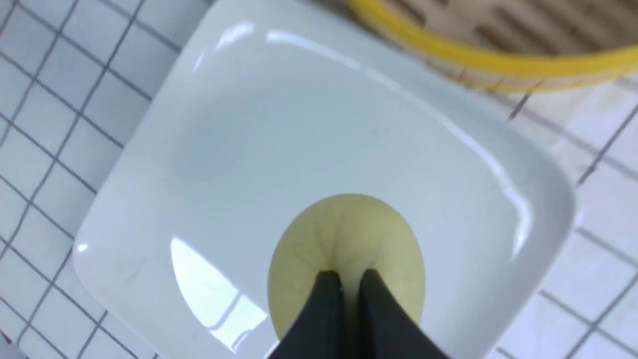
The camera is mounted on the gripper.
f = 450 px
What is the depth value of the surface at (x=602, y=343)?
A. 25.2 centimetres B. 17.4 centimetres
A

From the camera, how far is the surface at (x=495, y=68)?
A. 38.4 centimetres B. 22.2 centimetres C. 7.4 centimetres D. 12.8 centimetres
B

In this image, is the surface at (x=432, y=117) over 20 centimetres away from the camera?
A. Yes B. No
A

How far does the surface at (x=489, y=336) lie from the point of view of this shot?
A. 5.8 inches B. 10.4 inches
B

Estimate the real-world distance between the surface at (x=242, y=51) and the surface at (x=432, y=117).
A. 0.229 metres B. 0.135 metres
B

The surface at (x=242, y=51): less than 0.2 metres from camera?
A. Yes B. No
B

